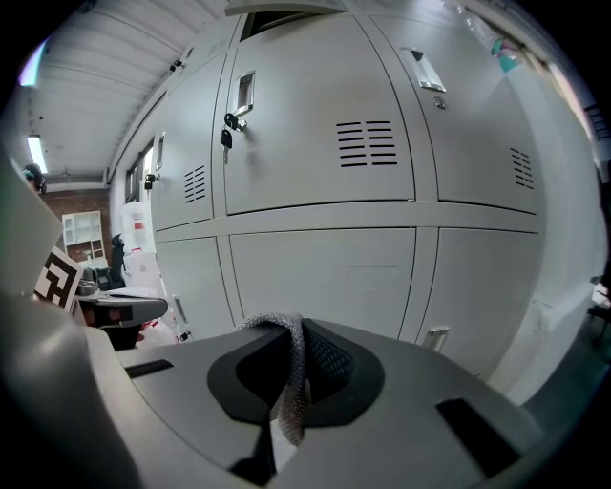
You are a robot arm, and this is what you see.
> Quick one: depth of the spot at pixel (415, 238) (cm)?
15 centimetres.
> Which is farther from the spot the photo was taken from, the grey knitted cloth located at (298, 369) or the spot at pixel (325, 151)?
The spot at pixel (325, 151).
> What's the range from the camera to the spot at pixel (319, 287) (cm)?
19 centimetres.
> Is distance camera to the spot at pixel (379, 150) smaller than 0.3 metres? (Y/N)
Y.
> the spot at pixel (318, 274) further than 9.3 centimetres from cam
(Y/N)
Y.
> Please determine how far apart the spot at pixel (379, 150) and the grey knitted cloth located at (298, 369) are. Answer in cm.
23 centimetres.
